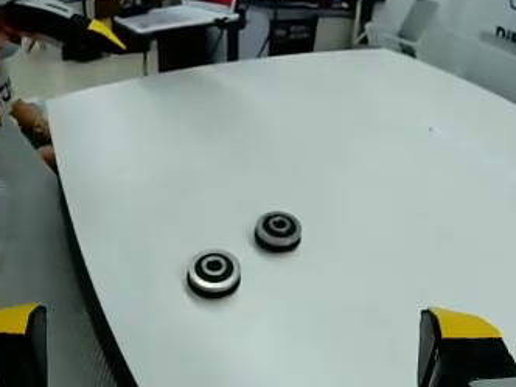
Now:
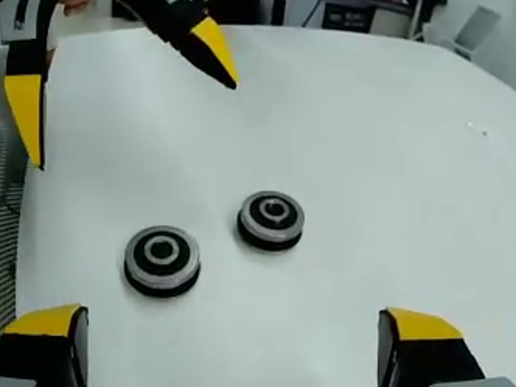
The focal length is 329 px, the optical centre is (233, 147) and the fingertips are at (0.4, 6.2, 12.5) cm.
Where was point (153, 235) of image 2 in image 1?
[206, 256]
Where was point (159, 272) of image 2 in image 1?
[213, 280]
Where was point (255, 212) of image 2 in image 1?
[267, 227]
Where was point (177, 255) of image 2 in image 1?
[225, 268]
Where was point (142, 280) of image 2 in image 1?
[201, 286]
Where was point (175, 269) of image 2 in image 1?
[224, 278]
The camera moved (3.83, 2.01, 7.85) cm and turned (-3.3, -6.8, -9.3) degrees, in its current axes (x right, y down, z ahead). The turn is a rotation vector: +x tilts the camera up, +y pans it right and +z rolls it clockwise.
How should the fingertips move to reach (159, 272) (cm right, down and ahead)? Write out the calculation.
In image 1: (213, 280)
Lens distortion: small
Corrected for the turn = (213, 280) rotated by (3.3, 6.8, 9.3) degrees = (233, 256)
Parallax in x = 233 - 159 = 74 px
Pixels from centre = 233 - 233 = 0 px
Depth = (focal length * move right - pixels from centre * move ahead) / parallax = (329 * 3.83 - 0 * 7.85) / 74 = (1260.07 - 0) / 74 = 1260.07 / 74 = 17.0 cm
Right of the camera ~ -4.1 cm
Down from the camera ~ 6.9 cm
From the fingertips = (right, down, depth) - fingertips = (-4.1, 6.9, 17.0) - (0.4, 6.2, 12.5) = (-4.5, 0.7, 4.5) cm
If I closed now, would that point be between the fingertips? no
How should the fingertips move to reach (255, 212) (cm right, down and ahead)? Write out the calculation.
In image 1: (267, 227)
Lens distortion: small
Corrected for the turn = (267, 227) rotated by (3.3, 6.8, 9.3) degrees = (294, 216)
Parallax in x = 294 - 255 = 39 px
Pixels from centre = 294 - 233 = 61 px
Depth = (focal length * move right - pixels from centre * move ahead) / parallax = (329 * 3.83 - 61 * 7.85) / 39 = (1260.07 - 478.85) / 39 = 781.22 / 39 = 20.0 cm
Right of the camera = (x - centre x) * depth / focal length = (255 - 233) * 20.0 / 329 = 1.3 cm
Down from the camera = (y - centre y) * depth / focal length = (212 - 147) * 20.0 / 329 = 4.0 cm
From the fingertips = (right, down, depth) - fingertips = (1.3, 4.0, 20.0) - (0.4, 6.2, 12.5) = (0.9, -2.2, 7.5) cm
If I closed now, would that point be between the fingertips? no
